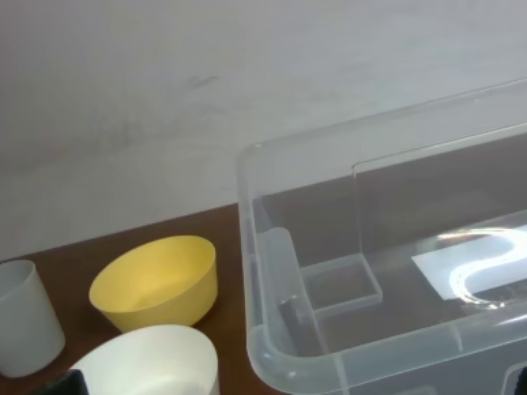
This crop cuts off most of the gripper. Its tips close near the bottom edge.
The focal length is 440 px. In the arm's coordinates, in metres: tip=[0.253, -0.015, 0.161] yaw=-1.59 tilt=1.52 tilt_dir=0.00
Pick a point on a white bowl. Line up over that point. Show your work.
White bowl: pixel (150, 372)
Where the gripper would land: below the image
Offset right in the image ≈ -0.154 m
Offset up in the image ≈ 0.177 m
Image right, in the arm's axes = (cos(yaw), sin(yaw)) = (cos(-1.59), sin(-1.59)) = (-0.019, -1.000)
Image up, in the arm's axes = (-sin(yaw), cos(yaw)) = (1.000, -0.019)
Move = offset right · image right + offset up · image up = -0.154 · (-0.019, -1.000) + 0.177 · (1.000, -0.019) = (0.180, 0.151) m
Target = tip + move = (0.253, -0.015) + (0.180, 0.151) = (0.433, 0.136) m
Distance to move = √(0.180² + 0.151²) = 0.235 m
Lined up already (within 0.02 m)? 0.235 ≥ 0.02, so no
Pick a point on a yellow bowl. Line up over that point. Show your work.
Yellow bowl: pixel (157, 286)
Where the gripper would land: below the image
Offset right in the image ≈ -0.188 m
Offset up in the image ≈ 0.296 m
Image right, in the arm's axes = (cos(yaw), sin(yaw)) = (cos(-1.59), sin(-1.59)) = (-0.019, -1.000)
Image up, in the arm's axes = (-sin(yaw), cos(yaw)) = (1.000, -0.019)
Move = offset right · image right + offset up · image up = -0.188 · (-0.019, -1.000) + 0.296 · (1.000, -0.019) = (0.300, 0.182) m
Target = tip + move = (0.253, -0.015) + (0.300, 0.182) = (0.553, 0.167) m
Distance to move = √(0.300² + 0.182²) = 0.351 m
Lined up already (within 0.02 m)? 0.351 ≥ 0.02, so no
